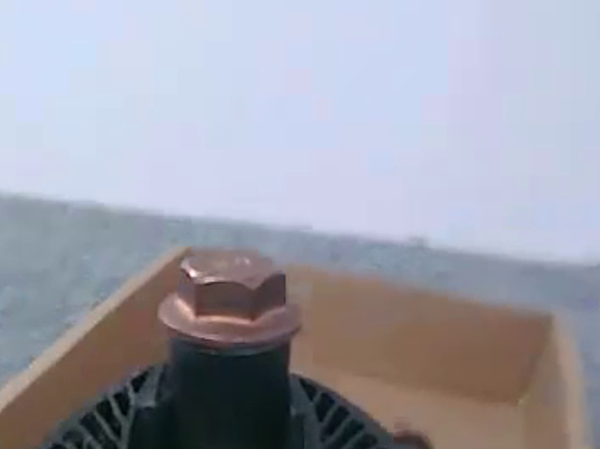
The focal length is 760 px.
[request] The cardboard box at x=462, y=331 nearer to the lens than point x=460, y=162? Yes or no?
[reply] yes
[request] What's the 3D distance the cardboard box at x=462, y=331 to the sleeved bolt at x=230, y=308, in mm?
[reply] approx. 202 mm
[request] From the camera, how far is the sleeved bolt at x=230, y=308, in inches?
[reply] approx. 4.1 in
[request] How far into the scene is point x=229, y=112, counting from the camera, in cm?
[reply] approx. 43.9 cm
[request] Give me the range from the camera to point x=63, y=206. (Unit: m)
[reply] approx. 0.464 m
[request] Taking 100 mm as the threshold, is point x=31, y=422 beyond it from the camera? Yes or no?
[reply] yes
